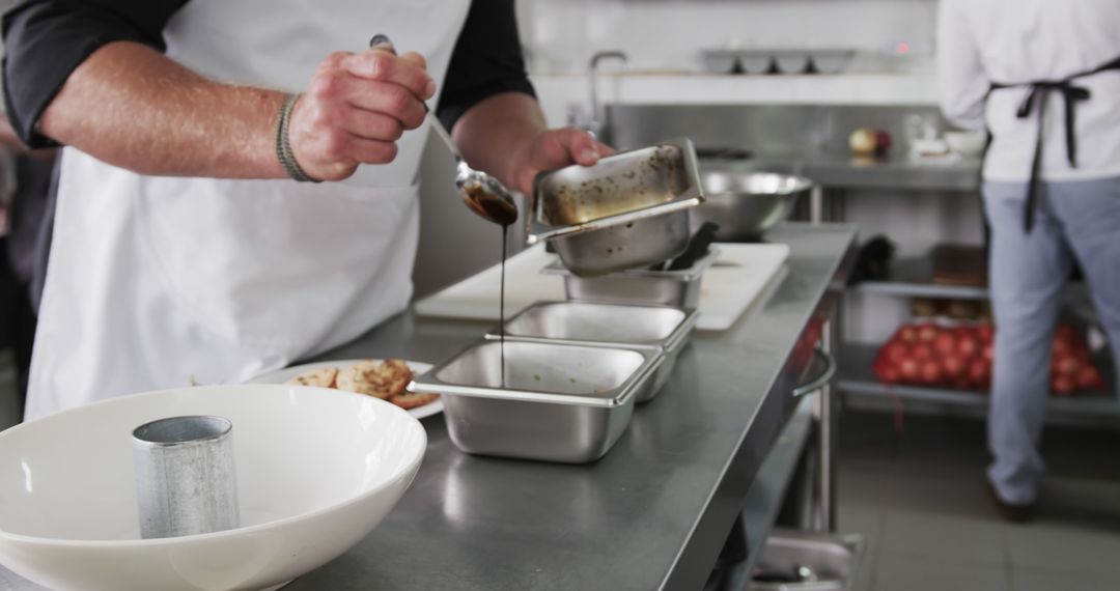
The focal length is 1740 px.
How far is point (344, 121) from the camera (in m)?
1.327
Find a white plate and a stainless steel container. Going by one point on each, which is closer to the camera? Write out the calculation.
White plate: pixel (345, 364), depth ≈ 160.4 cm
Stainless steel container: pixel (541, 397), depth ≈ 132.1 cm
Depths: 132.1 < 160.4
Closer: stainless steel container
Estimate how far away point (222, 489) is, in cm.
117.7
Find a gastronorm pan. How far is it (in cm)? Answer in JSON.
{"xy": [640, 284], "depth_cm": 171.3}
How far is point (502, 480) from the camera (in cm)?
134.4
